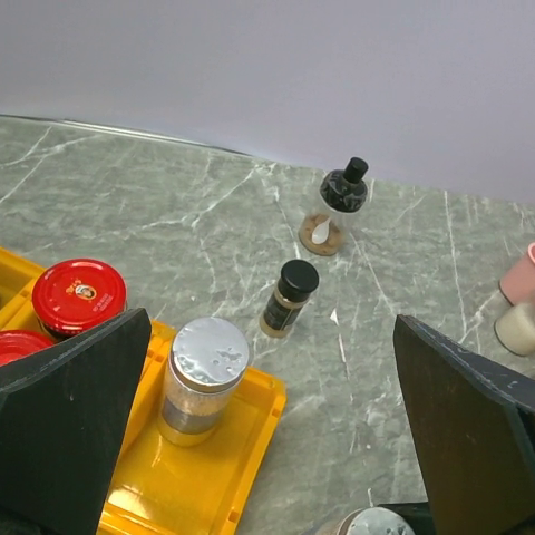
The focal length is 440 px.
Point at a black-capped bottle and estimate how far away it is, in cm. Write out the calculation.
Position in the image: (342, 192)
Opposite edges: (316, 195), (356, 215)
Apparent span = sqrt((356 - 316)**2 + (215 - 195)**2) = 45 px
Actual span ~ 5.7 cm
Distance from the camera = focal length * actual span / apparent span = 440 * 5.7 / 45 = 55.7 cm
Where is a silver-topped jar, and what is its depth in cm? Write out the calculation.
Position in the image: (208, 356)
Opposite edges: (167, 365), (230, 396)
Apparent span = sqrt((230 - 167)**2 + (396 - 365)**2) = 70 px
Actual span ~ 5.4 cm
Distance from the camera = focal length * actual span / apparent span = 440 * 5.4 / 70 = 33.9 cm
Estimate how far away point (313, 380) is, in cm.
49.8
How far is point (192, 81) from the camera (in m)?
0.607
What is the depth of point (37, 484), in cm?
8.4
